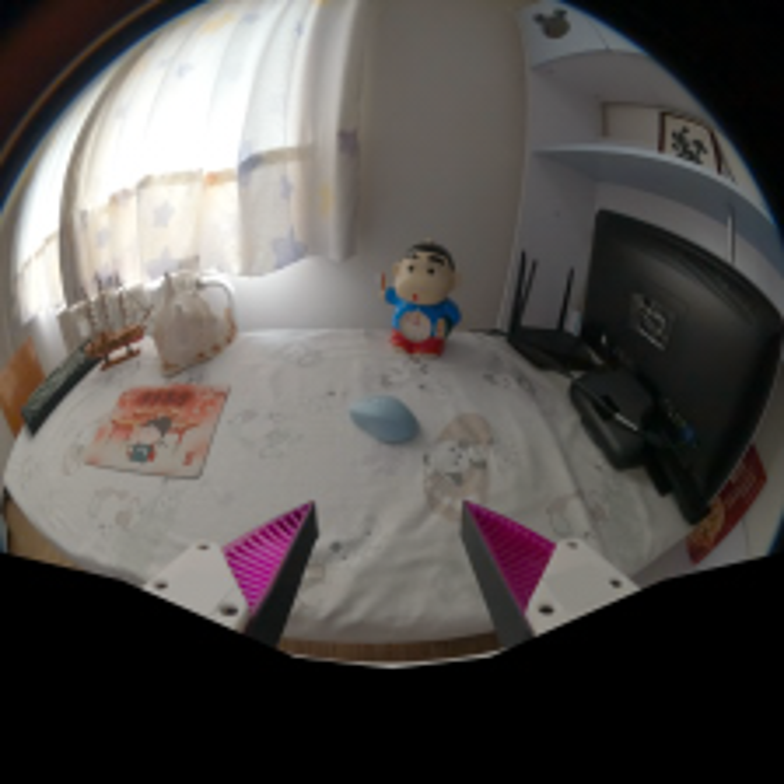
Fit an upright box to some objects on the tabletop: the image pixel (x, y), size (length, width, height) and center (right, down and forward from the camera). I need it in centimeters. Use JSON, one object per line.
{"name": "light blue computer mouse", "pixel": [386, 418], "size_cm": [9.0, 4.8, 3.8], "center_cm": [-1.0, 3.8, 42.0]}

